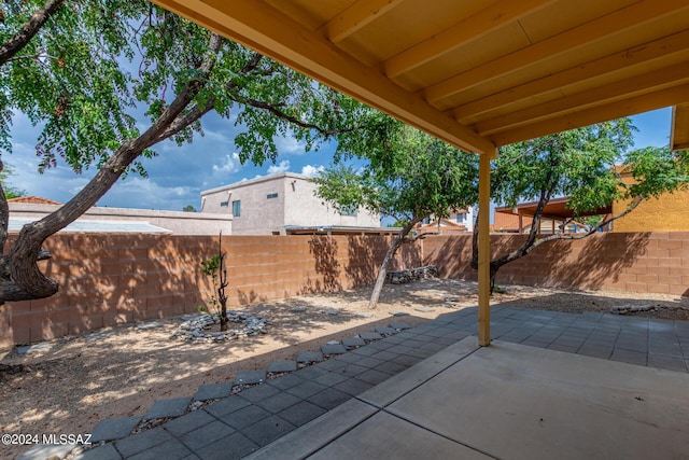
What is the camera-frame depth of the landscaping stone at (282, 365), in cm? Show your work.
Edge pixels: (267, 367), (297, 365)
Physical size parallel to the image plane: about 31.4 cm
Size in pixels = sqrt((297 - 267)^2 + (367 - 365)^2) = 30 px
Focal length: about 330 px
Depth = focal length * physical size / size in pixels = 330 * 31.4 / 30 = 345.4 cm
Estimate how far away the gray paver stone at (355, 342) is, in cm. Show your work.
Edge pixels: (341, 341), (365, 342)
Physical size parallel to the image plane: about 31.3 cm
Size in pixels = sqrt((365 - 341)^2 + (342 - 341)^2) = 24 px
Depth = focal length * physical size / size in pixels = 330 * 31.3 / 24 = 430.4 cm
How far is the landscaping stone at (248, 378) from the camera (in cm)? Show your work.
Edge pixels: (234, 379), (266, 376)
Physical size parallel to the image plane: about 31.0 cm
Size in pixels = sqrt((266 - 234)^2 + (379 - 376)^2) = 32 px
Depth = focal length * physical size / size in pixels = 330 * 31.0 / 32 = 319.7 cm
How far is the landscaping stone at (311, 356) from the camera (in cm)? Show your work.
Edge pixels: (296, 358), (323, 356)
Physical size parallel to the image plane: about 31.3 cm
Size in pixels = sqrt((323 - 296)^2 + (358 - 356)^2) = 27 px
Depth = focal length * physical size / size in pixels = 330 * 31.3 / 27 = 382.6 cm
